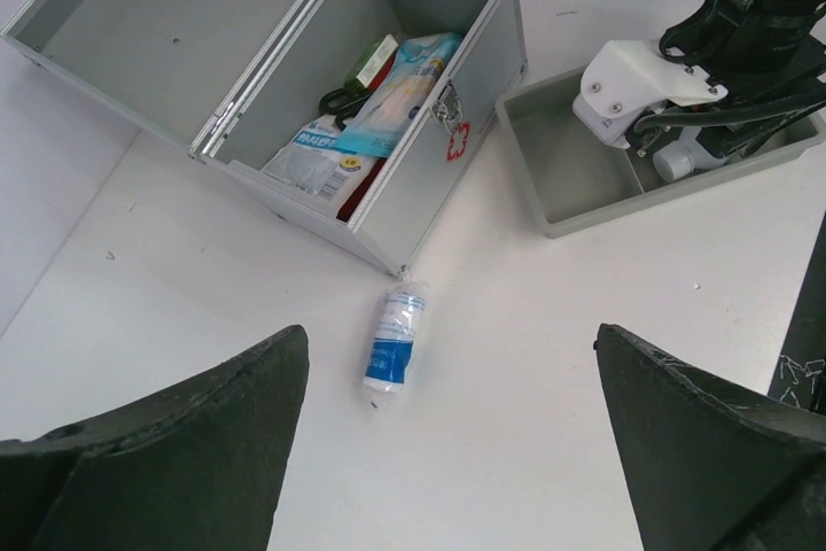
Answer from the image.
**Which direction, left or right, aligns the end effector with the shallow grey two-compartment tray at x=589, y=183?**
The answer is right.

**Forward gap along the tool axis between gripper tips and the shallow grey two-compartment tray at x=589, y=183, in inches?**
Approx. 10.4in.

